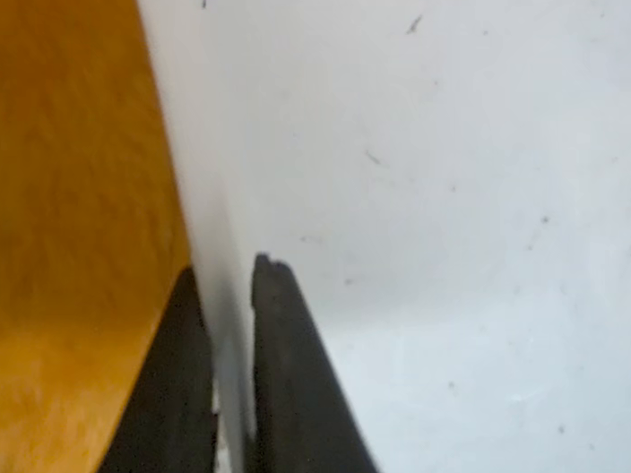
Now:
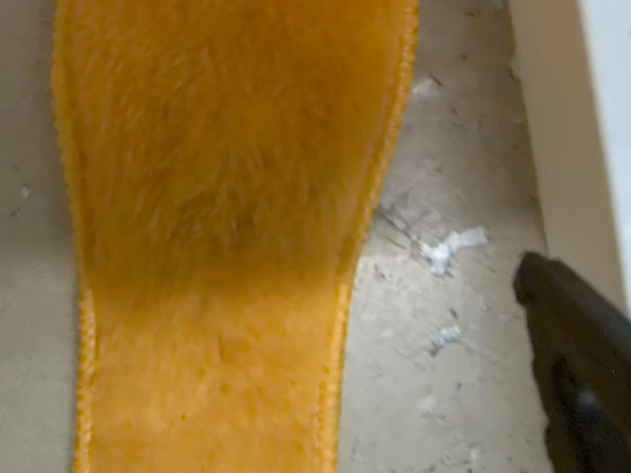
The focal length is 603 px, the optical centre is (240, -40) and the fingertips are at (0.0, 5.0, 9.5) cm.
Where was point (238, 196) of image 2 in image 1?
out of view
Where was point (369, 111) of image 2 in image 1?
[137, 341]
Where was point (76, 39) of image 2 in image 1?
out of view
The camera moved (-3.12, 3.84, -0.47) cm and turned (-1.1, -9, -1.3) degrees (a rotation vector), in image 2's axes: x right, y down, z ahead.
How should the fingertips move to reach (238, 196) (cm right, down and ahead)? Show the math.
In image 1: out of view, so can't triangulate
Estimated depth ≈ 13.2 cm
Right of the camera ≈ 0.0 cm
Down from the camera ≈ 4.8 cm
Offset = (right, down, depth) - fingertips = (0.0, 4.8, 13.2) - (0.0, 5.0, 9.5) = (0.0, -0.2, 3.7) cm
Between the fingers? no
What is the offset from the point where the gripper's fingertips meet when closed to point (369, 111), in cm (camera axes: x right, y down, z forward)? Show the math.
In image 1: (137, 341)
Lens distortion: small
With the camera's turn undone = (137, 341) rotated by (1.1, 9, 1.3) degrees = (225, 318)
Shift in y = 318 - 111 = 207 px
Pixels from centre = 318 - (-40) = 358 px
Depth = (focal length * move down - pixels from centre * move ahead) / shift = (603 * 3.84 - 358 * (-0.47)) / 207 = (2315.52 - (-168.26)) / 207 = 2483.78 / 207 = 12.0 cm
Right of the camera ≈ 2.6 cm
Down from the camera ≈ 2.8 cm
Offset = (right, down, depth) - fingertips = (2.6, 2.8, 12.0) - (0.0, 5.0, 9.5) = (2.6, -2.2, 2.5) cm
Between the fingers? no
